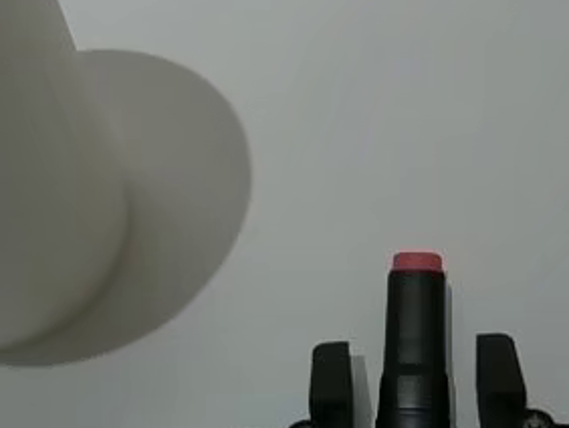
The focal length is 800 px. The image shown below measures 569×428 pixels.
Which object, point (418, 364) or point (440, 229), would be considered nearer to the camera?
point (418, 364)

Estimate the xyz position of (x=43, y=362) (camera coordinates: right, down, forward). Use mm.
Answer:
(-59, 36, 212)

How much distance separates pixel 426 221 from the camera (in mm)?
209

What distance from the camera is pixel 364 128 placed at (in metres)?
0.223

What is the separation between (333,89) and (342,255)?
5.1 centimetres

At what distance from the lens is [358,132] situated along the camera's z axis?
22.3cm

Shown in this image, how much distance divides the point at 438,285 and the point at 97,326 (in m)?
0.088

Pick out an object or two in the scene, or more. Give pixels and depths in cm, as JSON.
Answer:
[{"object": "dark red-tipped pen", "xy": [416, 317], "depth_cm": 17.6}]

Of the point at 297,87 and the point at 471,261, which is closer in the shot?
the point at 471,261

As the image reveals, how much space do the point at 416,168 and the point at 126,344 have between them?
0.088 metres

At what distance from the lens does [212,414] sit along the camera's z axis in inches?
7.87

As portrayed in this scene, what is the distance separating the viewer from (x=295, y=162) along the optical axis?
0.729 feet

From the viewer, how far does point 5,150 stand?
143mm

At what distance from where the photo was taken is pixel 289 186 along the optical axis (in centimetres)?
22.0

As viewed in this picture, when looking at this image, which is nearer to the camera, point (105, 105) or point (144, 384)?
point (144, 384)

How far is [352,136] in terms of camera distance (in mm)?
222

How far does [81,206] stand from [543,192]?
0.116 m

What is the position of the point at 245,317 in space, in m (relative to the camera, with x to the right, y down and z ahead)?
(-0.009, 0.026, 0.209)
